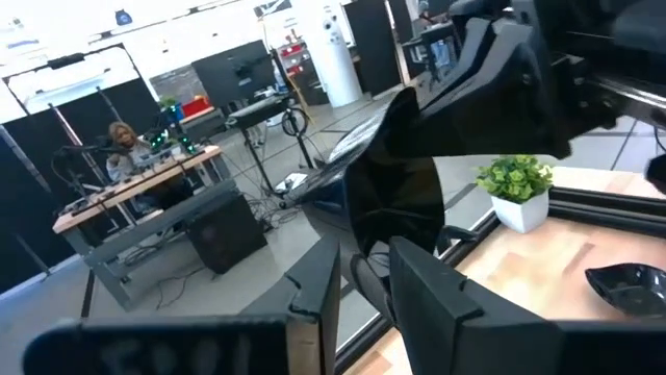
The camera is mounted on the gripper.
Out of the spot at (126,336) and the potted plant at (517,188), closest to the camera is the spot at (126,336).
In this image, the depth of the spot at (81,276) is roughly 3.74 m.
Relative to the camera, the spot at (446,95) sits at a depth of 0.17 m.
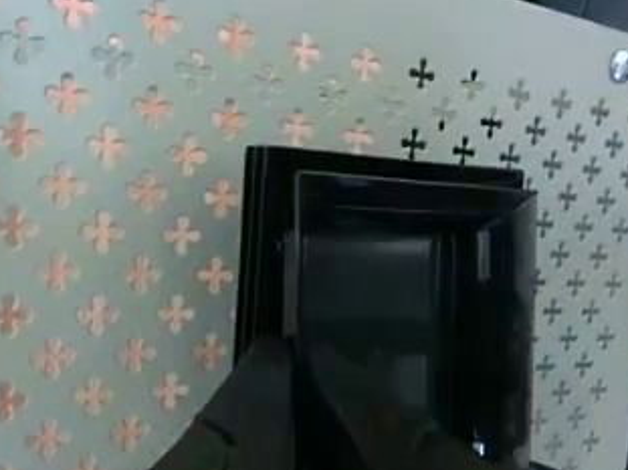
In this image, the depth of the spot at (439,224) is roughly 0.13 m.
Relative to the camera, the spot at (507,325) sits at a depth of 0.13 m.
